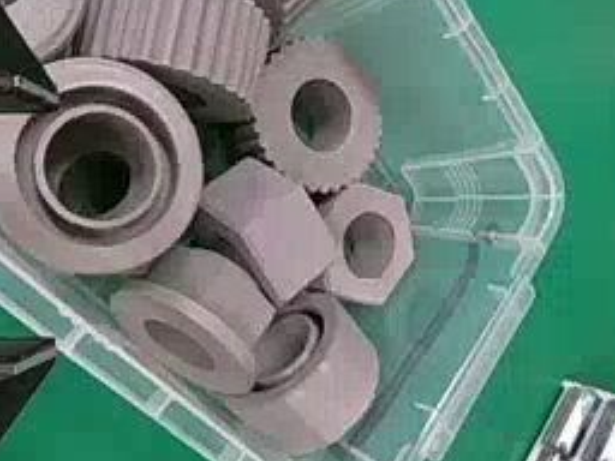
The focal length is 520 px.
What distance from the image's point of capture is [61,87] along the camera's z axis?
21.6 cm

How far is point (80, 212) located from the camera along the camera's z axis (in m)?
0.324

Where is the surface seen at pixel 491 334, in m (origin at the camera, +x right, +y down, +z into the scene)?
(0.115, 0.066, 0.333)

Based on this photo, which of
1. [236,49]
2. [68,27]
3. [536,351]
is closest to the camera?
[68,27]

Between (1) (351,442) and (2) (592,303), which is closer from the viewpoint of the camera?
(1) (351,442)

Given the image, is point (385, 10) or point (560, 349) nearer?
point (385, 10)

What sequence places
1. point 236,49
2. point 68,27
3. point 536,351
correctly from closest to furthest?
point 68,27, point 236,49, point 536,351

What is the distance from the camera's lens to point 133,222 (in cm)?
24.6

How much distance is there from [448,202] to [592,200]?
0.303 meters

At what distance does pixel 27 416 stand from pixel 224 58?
0.823 feet

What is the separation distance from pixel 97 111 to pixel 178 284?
107 mm

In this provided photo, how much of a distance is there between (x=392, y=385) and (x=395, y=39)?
0.227 meters

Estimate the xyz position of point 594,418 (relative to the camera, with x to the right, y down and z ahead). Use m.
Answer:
(0.299, 0.198, 0.558)

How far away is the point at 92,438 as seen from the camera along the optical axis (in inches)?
13.31

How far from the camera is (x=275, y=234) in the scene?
0.299 metres

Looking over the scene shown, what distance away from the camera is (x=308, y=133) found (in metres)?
0.410

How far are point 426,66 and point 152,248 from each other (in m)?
0.215

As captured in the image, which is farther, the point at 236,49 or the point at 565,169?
the point at 565,169

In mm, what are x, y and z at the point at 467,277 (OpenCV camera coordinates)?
(112, 33, 372)

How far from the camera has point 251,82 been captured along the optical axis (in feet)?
0.911

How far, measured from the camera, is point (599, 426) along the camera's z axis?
0.547 meters

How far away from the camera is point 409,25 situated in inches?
12.78

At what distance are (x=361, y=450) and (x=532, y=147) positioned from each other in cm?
22.1
